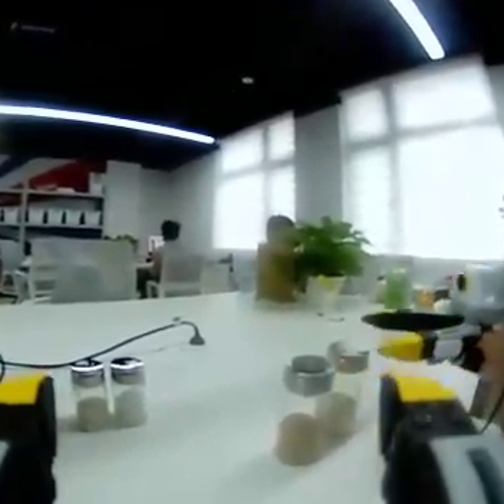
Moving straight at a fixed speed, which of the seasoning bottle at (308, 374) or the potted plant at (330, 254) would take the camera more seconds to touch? The potted plant.
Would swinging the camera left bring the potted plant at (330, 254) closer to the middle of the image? No.
